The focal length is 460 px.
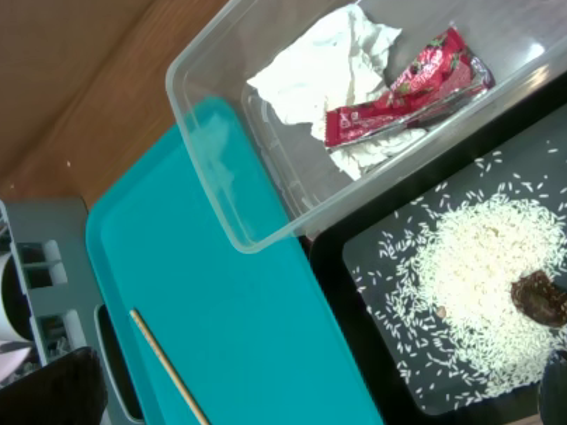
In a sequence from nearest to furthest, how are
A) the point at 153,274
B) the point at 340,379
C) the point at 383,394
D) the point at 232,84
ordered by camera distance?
the point at 383,394
the point at 340,379
the point at 232,84
the point at 153,274

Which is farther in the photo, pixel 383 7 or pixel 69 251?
pixel 69 251

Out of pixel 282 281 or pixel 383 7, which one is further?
pixel 282 281

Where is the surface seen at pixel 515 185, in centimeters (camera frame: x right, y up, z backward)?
(17.4, 2.0, -32.7)

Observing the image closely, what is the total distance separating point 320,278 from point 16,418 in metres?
0.351

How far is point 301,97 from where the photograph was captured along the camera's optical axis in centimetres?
41.4

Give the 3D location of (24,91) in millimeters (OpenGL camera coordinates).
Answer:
(-342, 161, -628)

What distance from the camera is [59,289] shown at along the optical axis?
57.6 cm

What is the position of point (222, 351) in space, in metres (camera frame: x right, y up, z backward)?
(-0.065, -0.152, -0.506)

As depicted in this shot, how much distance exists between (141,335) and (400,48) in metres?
0.454

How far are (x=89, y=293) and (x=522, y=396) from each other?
1.657 feet

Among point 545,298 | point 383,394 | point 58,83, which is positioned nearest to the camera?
point 545,298

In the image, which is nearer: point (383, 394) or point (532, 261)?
point (532, 261)

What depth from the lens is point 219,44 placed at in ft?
1.278

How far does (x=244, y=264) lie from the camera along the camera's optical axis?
487mm

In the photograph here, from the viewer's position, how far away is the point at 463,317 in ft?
1.152

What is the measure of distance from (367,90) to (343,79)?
0.024 meters

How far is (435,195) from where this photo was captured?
365 millimetres

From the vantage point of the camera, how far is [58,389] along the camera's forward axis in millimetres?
83

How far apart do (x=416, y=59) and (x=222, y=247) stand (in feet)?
0.914

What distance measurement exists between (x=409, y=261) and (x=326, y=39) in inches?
8.20

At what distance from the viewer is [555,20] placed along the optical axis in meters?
0.309

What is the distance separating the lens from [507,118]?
32.4 cm
